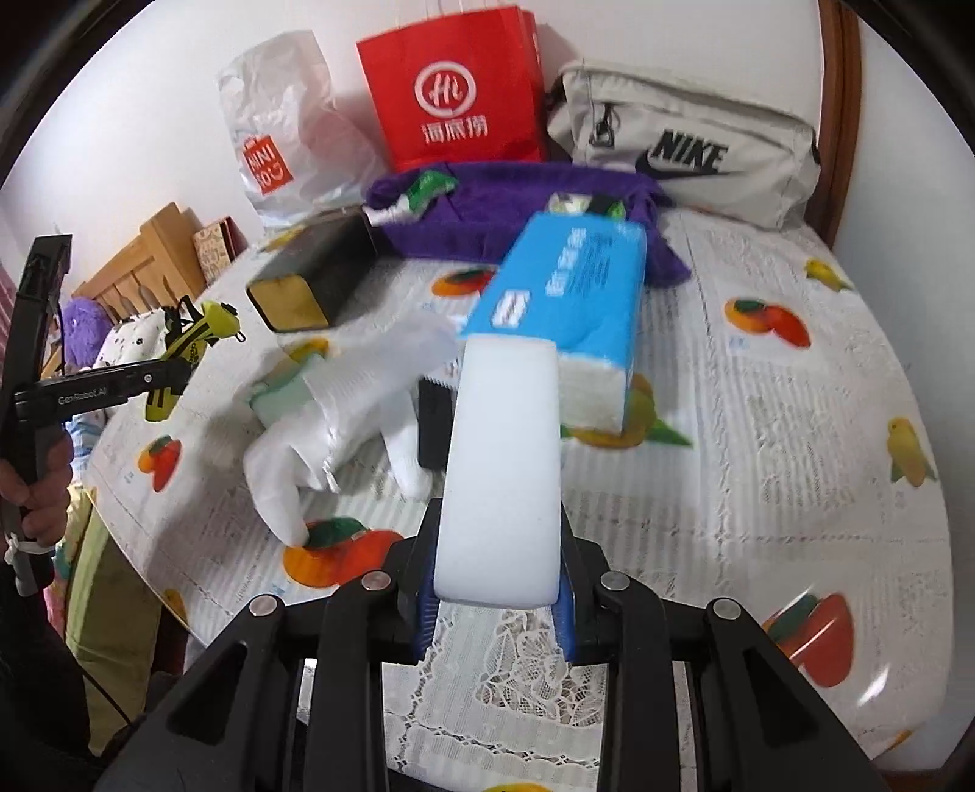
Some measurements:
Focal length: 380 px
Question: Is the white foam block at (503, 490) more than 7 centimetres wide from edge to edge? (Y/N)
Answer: N.

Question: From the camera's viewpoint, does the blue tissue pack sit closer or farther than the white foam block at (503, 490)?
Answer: farther

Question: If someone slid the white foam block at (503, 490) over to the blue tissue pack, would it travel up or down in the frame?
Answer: up

